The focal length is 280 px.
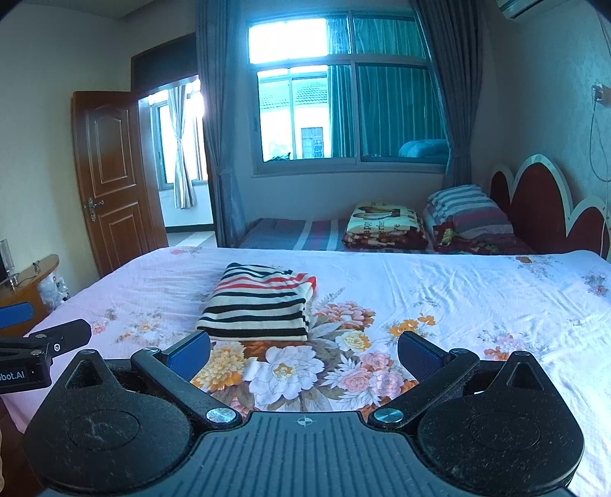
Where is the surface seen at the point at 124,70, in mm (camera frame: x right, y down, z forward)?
(-1801, -1938, 1894)

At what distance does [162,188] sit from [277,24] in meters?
3.04

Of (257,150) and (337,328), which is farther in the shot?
(257,150)

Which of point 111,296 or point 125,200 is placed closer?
point 111,296

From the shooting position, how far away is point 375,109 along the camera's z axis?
81.05 inches

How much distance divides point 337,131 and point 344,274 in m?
1.85

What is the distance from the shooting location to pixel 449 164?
1983mm

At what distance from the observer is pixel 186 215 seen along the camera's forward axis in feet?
12.81

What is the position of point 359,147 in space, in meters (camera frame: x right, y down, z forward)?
(0.441, -0.955, 2.143)

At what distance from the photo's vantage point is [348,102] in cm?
205.7

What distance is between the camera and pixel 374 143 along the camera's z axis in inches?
85.43

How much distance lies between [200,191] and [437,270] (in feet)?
12.39

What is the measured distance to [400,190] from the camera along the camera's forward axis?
7.021ft

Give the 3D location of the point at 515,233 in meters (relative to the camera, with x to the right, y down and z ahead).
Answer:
(1.500, -0.231, 1.610)

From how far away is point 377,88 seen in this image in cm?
198.1

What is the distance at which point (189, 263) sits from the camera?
34.28 inches

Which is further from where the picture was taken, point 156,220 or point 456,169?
point 156,220

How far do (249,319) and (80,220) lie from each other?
2.23 m

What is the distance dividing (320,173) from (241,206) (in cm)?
71.0

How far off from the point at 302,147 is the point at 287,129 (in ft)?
0.69

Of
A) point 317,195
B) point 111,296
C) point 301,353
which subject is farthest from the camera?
point 317,195

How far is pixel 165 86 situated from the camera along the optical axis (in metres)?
2.06

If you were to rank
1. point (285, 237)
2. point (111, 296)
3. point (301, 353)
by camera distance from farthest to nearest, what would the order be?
point (285, 237) > point (111, 296) > point (301, 353)
